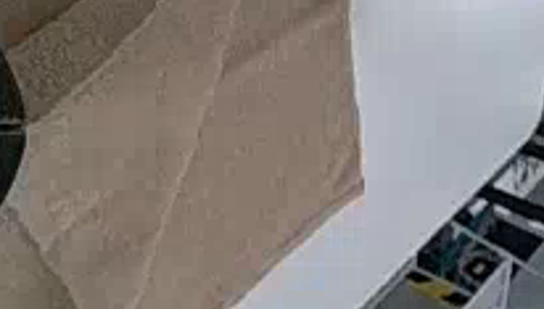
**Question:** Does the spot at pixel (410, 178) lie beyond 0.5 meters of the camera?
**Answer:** yep

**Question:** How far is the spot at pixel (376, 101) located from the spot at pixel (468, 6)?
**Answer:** 0.158 meters

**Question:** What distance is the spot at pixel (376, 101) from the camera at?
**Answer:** 0.536 meters

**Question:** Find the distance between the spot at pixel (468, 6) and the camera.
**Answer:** 0.596 meters

